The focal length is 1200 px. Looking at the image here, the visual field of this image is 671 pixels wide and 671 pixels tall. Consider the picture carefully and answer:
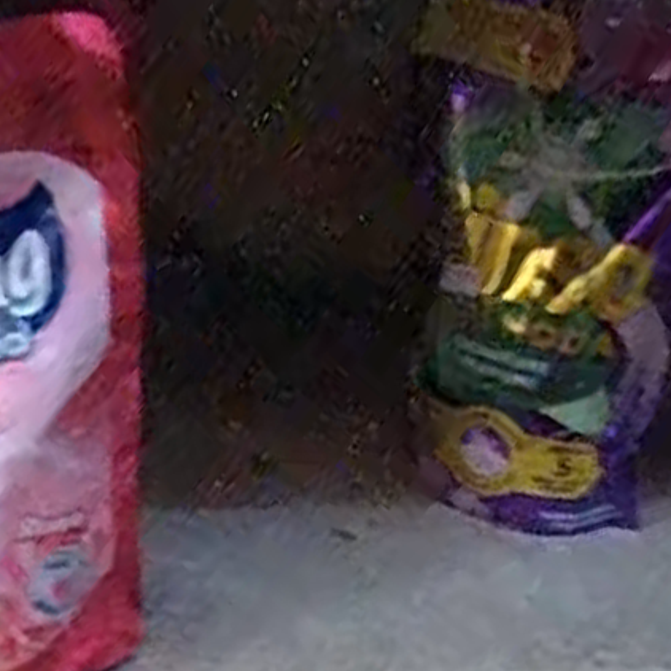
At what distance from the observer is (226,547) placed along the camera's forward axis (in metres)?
0.51

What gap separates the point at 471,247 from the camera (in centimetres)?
52.3

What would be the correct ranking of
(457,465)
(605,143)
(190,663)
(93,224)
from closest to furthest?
(93,224)
(190,663)
(605,143)
(457,465)

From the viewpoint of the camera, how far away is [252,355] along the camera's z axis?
548 millimetres

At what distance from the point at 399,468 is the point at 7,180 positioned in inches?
9.21

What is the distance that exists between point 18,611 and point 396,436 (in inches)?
7.96

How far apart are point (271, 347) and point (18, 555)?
0.18m

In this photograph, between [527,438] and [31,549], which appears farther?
[527,438]

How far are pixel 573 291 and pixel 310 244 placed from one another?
4.50 inches

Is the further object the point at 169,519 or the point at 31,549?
the point at 169,519

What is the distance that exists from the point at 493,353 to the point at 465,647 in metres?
0.13

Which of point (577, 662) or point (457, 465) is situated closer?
point (577, 662)

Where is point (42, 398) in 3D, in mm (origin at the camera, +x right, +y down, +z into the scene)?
(-95, 20, 388)

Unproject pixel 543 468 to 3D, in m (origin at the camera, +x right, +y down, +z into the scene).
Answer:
(0.091, 0.059, 0.530)

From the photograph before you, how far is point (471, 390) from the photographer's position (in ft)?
1.73

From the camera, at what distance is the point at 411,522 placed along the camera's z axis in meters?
0.53

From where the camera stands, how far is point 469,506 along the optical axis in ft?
1.78

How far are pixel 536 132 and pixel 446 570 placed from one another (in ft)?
0.61

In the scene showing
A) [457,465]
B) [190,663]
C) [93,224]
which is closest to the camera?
[93,224]

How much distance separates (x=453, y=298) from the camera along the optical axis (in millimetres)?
520

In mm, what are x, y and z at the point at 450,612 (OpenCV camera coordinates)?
(47, 112, 482)

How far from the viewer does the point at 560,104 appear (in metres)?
0.49

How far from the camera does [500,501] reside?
0.54 metres
